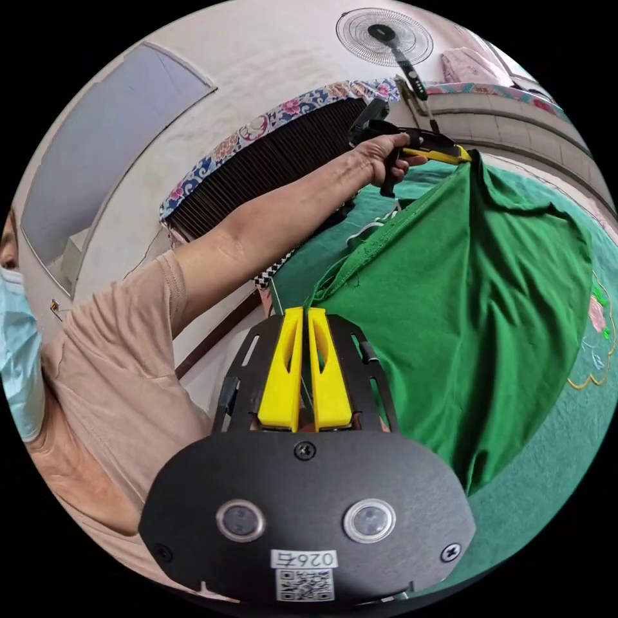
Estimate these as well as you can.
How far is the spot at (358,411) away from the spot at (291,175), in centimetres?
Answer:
112.9
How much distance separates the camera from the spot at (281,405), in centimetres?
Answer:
6.4
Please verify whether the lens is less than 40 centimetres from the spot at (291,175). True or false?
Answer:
false
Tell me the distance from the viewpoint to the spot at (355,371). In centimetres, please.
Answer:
7.6
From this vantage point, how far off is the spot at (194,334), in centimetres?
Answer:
137.5
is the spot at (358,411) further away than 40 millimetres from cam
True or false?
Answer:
true
